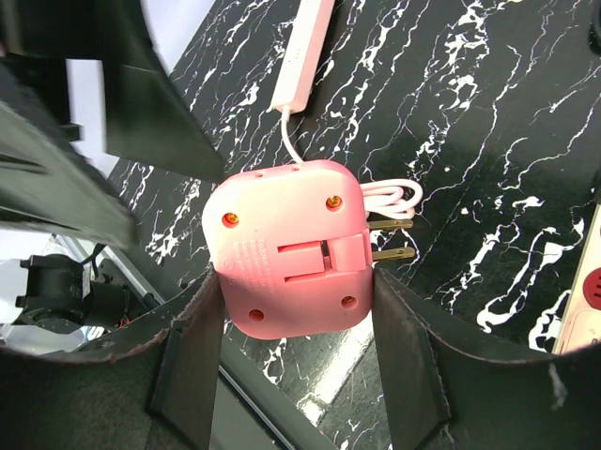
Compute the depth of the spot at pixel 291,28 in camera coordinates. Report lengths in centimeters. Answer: approx. 55.5 cm
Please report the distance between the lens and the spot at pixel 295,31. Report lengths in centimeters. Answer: approx. 50.3 cm
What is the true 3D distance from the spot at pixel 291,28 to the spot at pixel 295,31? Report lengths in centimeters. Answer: approx. 6.2 cm
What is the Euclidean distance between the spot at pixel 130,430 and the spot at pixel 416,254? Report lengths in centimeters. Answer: approx. 32.8 cm
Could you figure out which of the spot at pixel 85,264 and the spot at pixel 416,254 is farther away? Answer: the spot at pixel 85,264
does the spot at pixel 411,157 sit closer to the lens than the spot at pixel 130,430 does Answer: nope
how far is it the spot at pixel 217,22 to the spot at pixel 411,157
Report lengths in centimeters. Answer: approx. 48.7 cm
